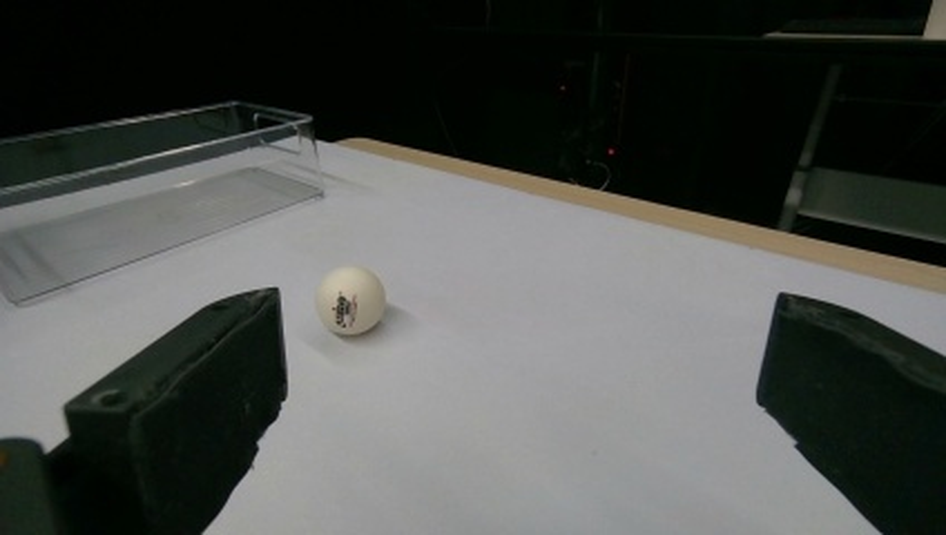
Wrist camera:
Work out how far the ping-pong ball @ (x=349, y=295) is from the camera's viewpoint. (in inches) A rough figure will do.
Around 11 inches.

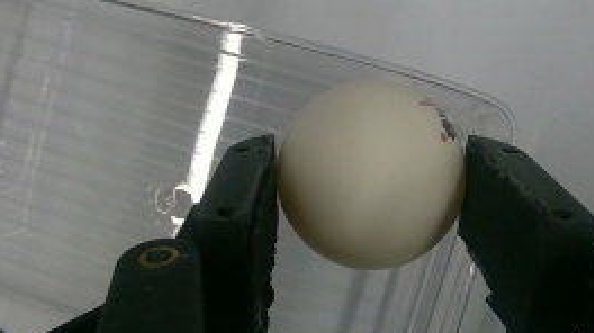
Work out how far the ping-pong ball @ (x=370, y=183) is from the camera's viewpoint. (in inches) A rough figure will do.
Around 3 inches.

